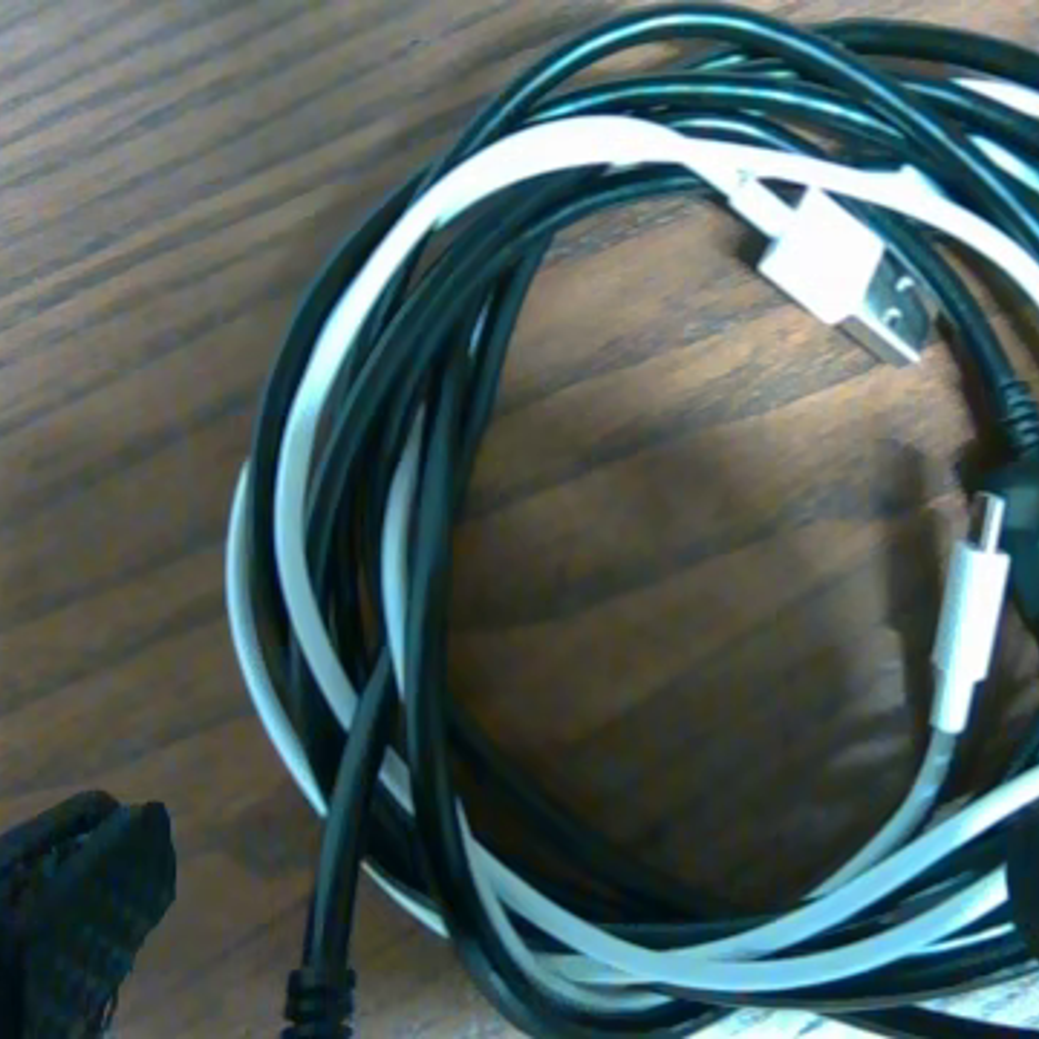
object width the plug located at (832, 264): 1.3 centimeters.
